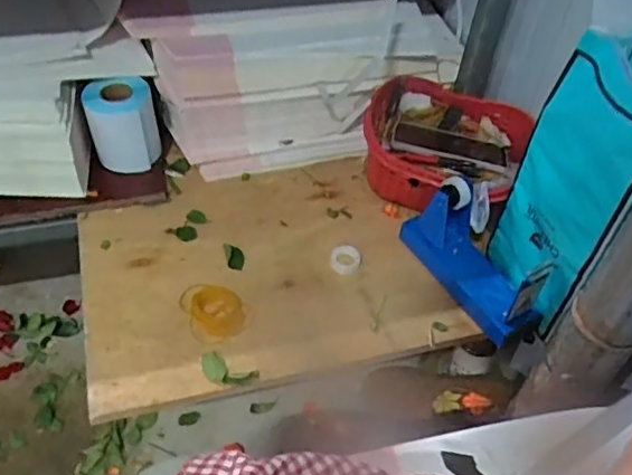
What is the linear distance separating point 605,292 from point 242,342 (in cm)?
39.6

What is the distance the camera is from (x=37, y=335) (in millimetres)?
1069

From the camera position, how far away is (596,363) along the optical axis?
26.88 inches

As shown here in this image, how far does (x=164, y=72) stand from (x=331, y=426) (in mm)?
606

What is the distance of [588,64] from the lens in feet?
1.980

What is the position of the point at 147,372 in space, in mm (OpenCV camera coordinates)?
(-185, 148, 692)

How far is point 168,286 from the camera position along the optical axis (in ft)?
2.539

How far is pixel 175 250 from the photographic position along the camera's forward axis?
31.72 inches

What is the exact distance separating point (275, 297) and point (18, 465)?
1.566ft

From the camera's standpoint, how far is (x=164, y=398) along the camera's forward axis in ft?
2.228

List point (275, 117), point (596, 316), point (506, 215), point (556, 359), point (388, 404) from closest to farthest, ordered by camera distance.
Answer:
1. point (596, 316)
2. point (556, 359)
3. point (506, 215)
4. point (275, 117)
5. point (388, 404)

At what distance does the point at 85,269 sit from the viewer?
0.784 m

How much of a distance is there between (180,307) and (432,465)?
0.343 metres

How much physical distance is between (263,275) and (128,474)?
382 mm

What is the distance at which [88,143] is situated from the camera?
2.812 ft

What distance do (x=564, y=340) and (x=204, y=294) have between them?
0.414 metres

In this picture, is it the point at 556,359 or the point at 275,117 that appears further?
the point at 275,117

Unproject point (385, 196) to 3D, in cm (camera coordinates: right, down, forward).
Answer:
(9.7, -5.8, 88.5)

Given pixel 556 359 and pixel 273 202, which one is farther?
pixel 273 202

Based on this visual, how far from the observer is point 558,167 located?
656 mm

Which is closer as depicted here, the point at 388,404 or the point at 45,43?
the point at 45,43

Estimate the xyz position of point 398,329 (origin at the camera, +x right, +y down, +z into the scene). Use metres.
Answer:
(0.101, 0.112, 0.770)

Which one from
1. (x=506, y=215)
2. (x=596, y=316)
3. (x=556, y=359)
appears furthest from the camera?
(x=506, y=215)
